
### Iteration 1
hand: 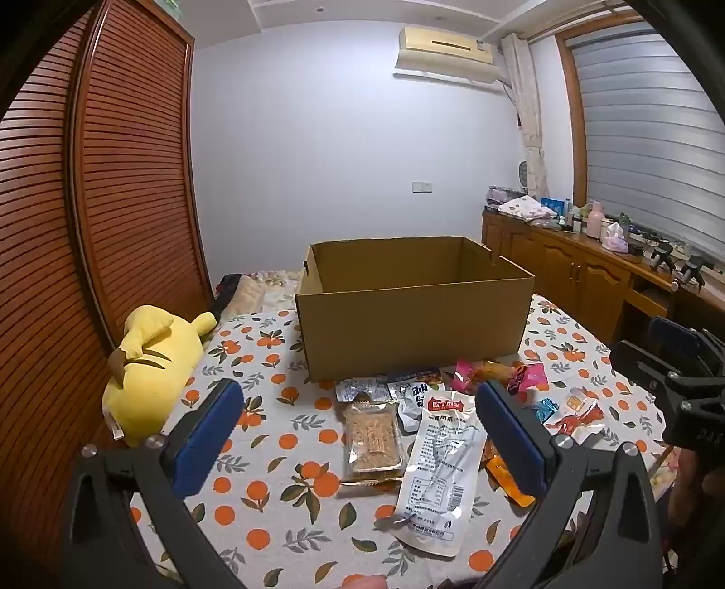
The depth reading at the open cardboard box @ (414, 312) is 31 cm.
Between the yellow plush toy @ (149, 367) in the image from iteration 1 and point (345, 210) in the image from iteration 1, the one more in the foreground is the yellow plush toy @ (149, 367) in the image from iteration 1.
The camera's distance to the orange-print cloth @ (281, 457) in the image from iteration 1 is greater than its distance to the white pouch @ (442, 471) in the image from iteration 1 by 4 cm.

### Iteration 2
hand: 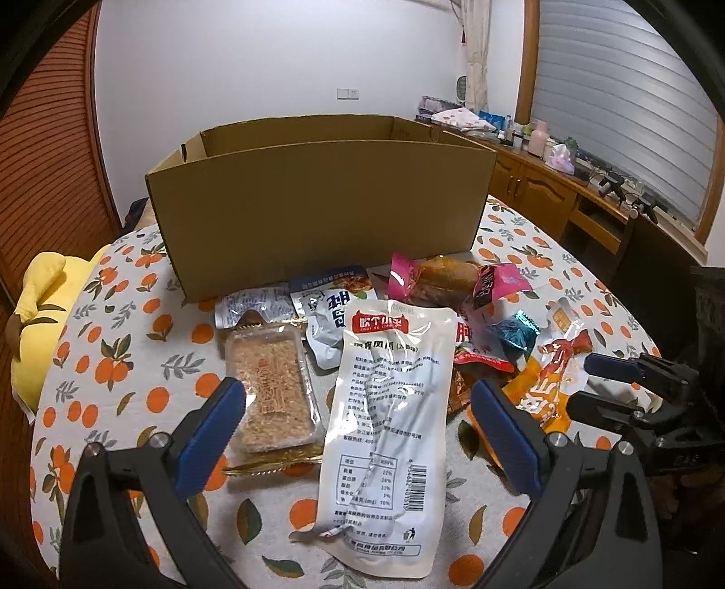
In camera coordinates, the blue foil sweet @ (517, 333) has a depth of 19 cm.
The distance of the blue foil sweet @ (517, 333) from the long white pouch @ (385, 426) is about 13 cm.
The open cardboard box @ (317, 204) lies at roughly 20 cm from the camera.
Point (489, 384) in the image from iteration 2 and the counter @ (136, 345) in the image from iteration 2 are 25 cm apart.

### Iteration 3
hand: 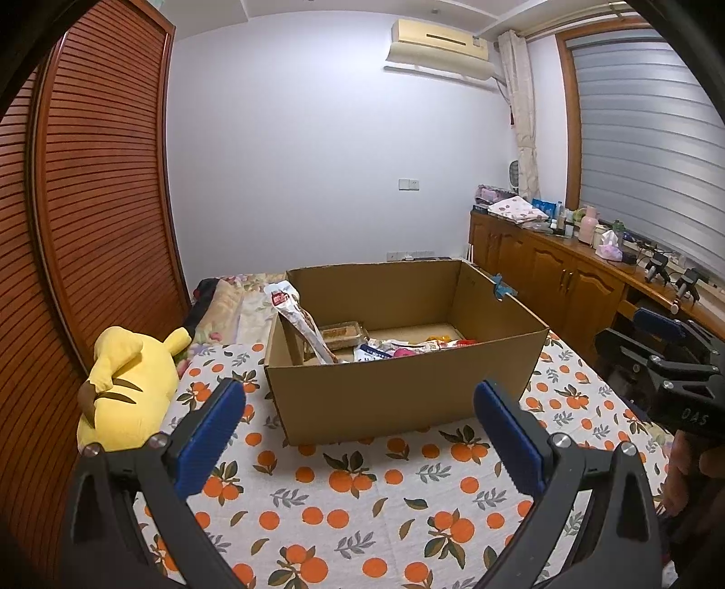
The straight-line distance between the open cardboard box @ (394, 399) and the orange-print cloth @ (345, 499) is 11 cm.
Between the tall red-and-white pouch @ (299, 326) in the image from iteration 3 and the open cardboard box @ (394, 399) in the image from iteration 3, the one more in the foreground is the open cardboard box.
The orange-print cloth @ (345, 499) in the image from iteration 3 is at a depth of 22 cm.
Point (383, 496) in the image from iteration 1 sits 20 cm from the camera.
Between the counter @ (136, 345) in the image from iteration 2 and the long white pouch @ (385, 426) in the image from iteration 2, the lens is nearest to the long white pouch.
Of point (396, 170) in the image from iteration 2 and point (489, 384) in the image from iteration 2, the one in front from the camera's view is point (489, 384) in the image from iteration 2.
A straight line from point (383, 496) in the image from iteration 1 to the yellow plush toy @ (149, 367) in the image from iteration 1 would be 50 cm long.
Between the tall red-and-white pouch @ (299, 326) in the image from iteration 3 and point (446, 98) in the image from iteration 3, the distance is 231 cm.
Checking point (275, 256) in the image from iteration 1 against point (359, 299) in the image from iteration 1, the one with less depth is point (359, 299) in the image from iteration 1.
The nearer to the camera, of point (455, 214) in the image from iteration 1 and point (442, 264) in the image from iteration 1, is point (442, 264) in the image from iteration 1.
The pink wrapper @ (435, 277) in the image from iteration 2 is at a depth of 20 cm.
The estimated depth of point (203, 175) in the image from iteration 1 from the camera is 182 cm.
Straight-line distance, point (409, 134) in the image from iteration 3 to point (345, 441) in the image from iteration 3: 216 cm.
